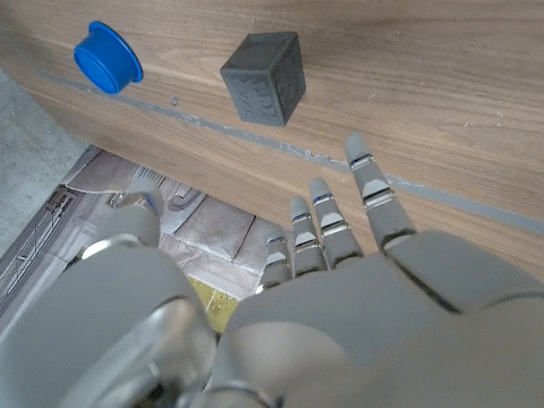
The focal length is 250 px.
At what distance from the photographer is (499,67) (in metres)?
0.18

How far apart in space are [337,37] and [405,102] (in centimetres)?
8.1

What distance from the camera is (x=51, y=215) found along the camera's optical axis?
724mm

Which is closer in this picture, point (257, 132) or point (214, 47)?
point (214, 47)

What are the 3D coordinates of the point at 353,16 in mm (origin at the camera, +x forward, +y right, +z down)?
(198, 63, -134)

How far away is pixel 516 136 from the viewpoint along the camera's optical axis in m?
0.21

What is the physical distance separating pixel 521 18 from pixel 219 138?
0.36 m

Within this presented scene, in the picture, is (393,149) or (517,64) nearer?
(517,64)

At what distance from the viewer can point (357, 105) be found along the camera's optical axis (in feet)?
0.84

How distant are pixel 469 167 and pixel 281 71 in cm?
20.3

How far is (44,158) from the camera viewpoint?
811 millimetres

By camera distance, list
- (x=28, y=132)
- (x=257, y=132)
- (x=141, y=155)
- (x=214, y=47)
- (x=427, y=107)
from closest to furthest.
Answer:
(x=427, y=107) < (x=214, y=47) < (x=257, y=132) < (x=141, y=155) < (x=28, y=132)

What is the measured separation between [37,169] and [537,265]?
1185 mm

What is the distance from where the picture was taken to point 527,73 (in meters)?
0.17

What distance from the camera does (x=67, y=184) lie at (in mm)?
765

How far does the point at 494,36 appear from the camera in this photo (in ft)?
0.56

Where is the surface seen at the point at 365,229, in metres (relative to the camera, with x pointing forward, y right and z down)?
(0.432, 0.161, 0.041)

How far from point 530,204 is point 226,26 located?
346mm

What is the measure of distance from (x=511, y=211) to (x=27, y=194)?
1.15 meters

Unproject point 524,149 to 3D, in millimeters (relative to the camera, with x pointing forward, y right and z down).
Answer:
(214, 215, -43)

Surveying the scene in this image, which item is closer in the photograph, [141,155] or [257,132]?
[257,132]

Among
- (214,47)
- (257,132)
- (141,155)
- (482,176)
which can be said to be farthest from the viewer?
(141,155)

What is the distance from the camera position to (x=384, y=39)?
201 mm
